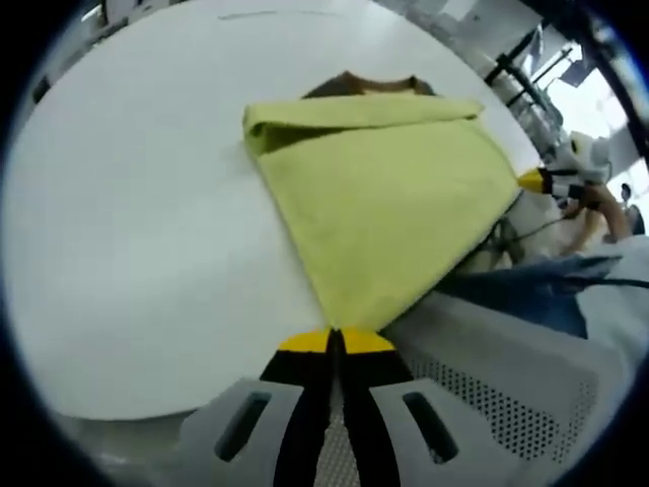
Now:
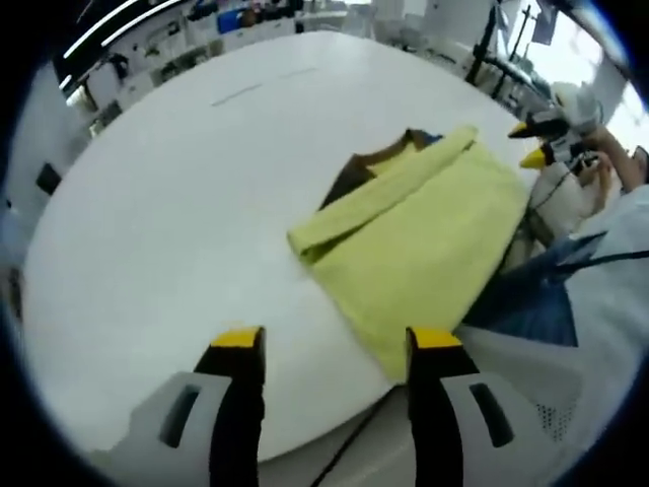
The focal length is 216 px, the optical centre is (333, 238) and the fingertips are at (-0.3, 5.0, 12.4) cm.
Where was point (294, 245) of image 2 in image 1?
[248, 121]
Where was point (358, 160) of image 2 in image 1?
[350, 78]
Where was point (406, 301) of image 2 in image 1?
[365, 230]
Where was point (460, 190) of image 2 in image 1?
[454, 145]
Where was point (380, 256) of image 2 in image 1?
[349, 166]
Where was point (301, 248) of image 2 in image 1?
[254, 121]
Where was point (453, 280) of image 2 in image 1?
[430, 230]
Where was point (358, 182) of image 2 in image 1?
[344, 93]
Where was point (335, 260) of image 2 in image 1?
[291, 154]
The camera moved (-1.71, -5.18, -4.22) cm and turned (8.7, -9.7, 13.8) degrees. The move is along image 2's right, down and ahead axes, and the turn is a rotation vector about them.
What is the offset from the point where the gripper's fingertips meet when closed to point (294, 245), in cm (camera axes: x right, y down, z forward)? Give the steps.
Match in image 1: (248, 121)
Lens distortion: too large to triangulate
Estimated depth ≈ 19.0 cm
Right of the camera = (x - centre x) × depth / focal length = (294 - 333) × 19.0 / 216 = -3.4 cm
Down from the camera = (y - centre y) × depth / focal length = (245 - 238) × 19.0 / 216 = 0.6 cm
From the fingertips = (right, down, depth) - fingertips = (-3.4, 0.6, 19.0) - (-0.3, 5.0, 12.4) = (-3.1, -4.4, 6.6) cm
Would closing now pinch that exact spot? no
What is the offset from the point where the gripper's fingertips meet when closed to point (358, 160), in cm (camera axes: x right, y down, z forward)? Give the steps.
Match in image 1: (350, 78)
Lens distortion: too large to triangulate
Estimated depth ≈ 25.1 cm
Right of the camera ≈ 3.1 cm
Down from the camera ≈ -9.5 cm
From the fingertips = (right, down, depth) - fingertips = (3.1, -9.5, 25.1) - (-0.3, 5.0, 12.4) = (3.4, -14.5, 12.7) cm
Would closing now pinch that exact spot? no
